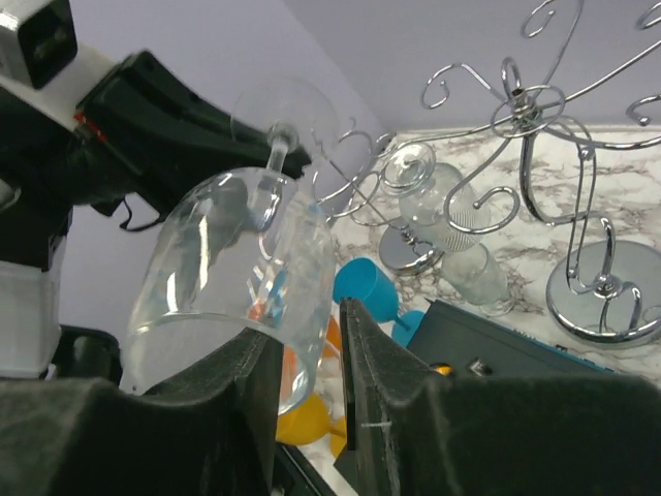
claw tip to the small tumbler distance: 41.6cm.
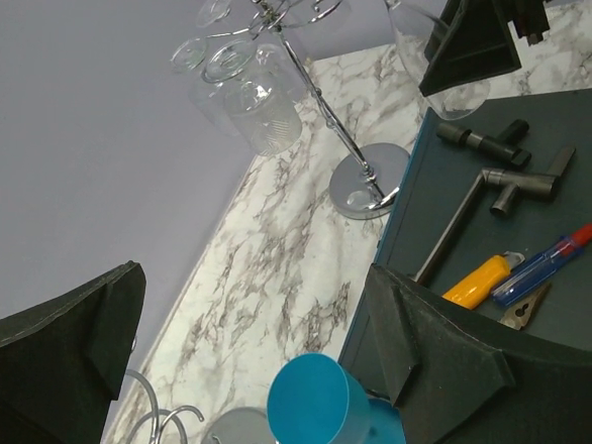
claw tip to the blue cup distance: 31.2cm.
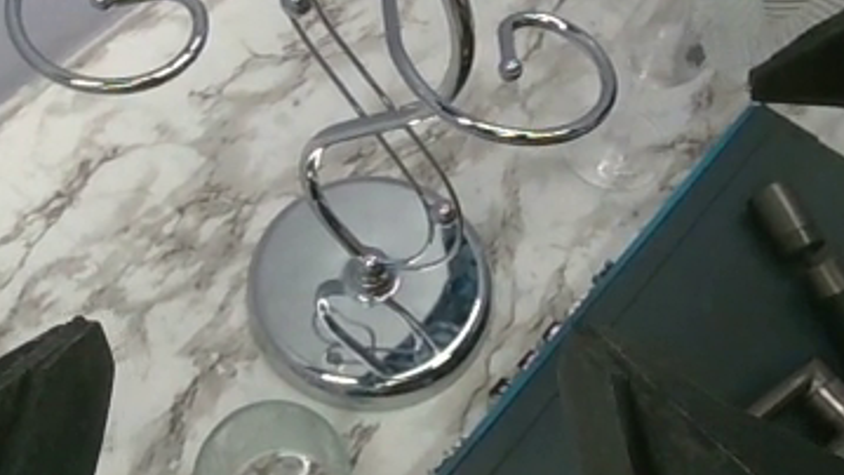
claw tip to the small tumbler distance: 28.2cm.
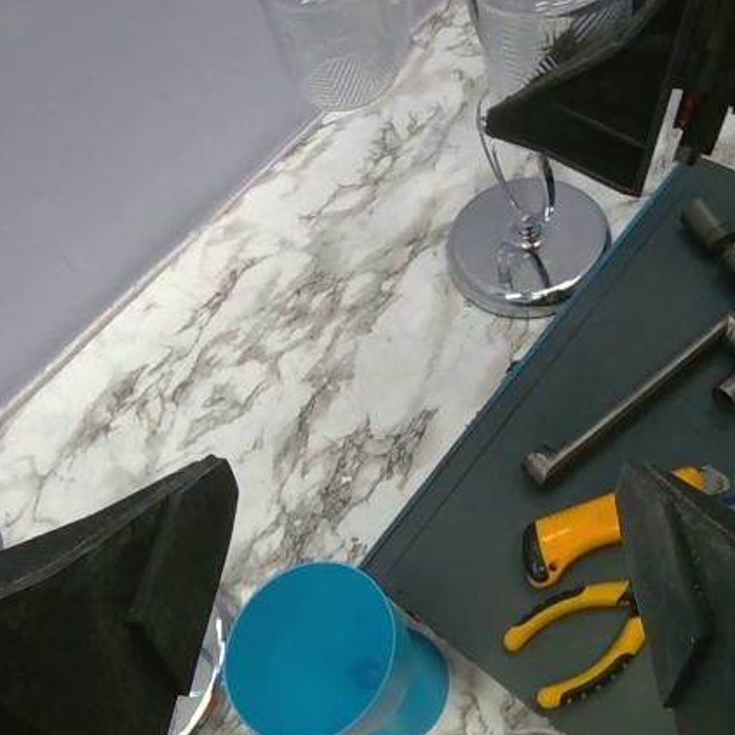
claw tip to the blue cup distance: 28.3cm.
